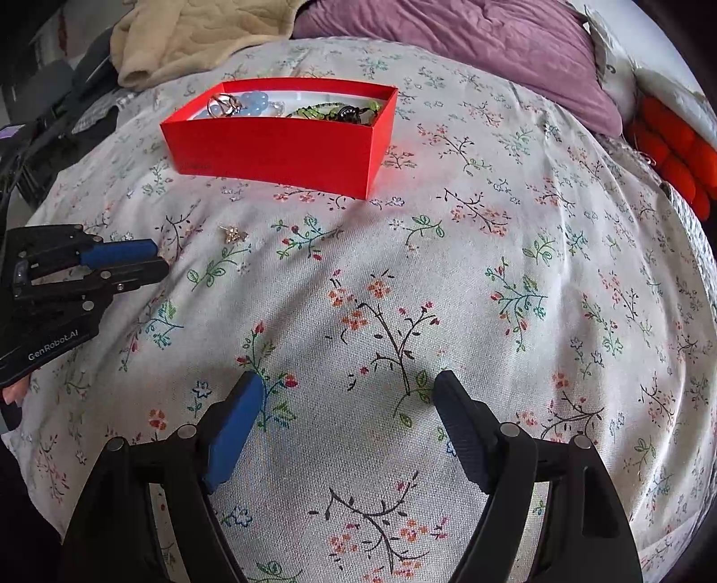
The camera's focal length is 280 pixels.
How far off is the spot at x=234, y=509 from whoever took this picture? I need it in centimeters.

Roughly 8.3 cm from the viewpoint.

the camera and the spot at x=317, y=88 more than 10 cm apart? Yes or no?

Yes.

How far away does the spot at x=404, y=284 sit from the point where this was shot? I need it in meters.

The spot at x=404, y=284 sits about 0.139 m away.

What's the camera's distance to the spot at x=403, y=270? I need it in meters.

0.143 m from the camera.

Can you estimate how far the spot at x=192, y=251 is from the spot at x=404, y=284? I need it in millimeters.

They're about 130 mm apart.

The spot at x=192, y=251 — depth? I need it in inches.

Somewhere near 5.9 in.

